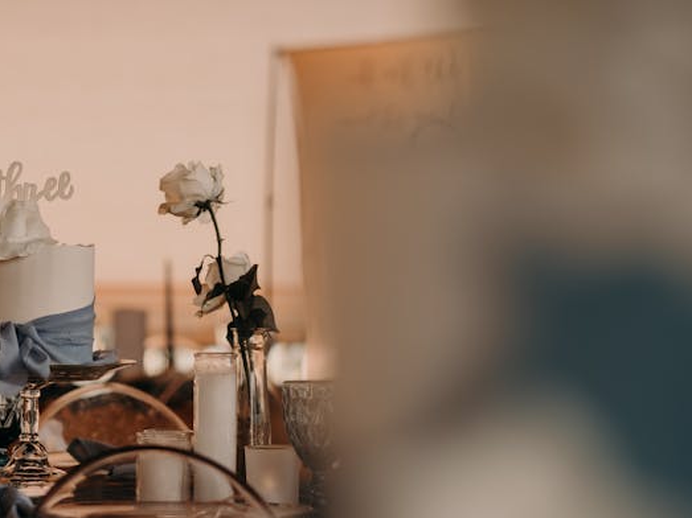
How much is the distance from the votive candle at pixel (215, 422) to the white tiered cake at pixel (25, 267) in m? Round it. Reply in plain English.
Straight-line distance, the votive candle at pixel (215, 422) to the white tiered cake at pixel (25, 267): 0.4 m.
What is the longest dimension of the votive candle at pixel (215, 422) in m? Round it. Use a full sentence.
The longest visible dimension of the votive candle at pixel (215, 422) is 0.2 m.
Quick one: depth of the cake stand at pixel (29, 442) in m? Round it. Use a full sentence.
The distance between the lens and the cake stand at pixel (29, 442) is 2.6 m.
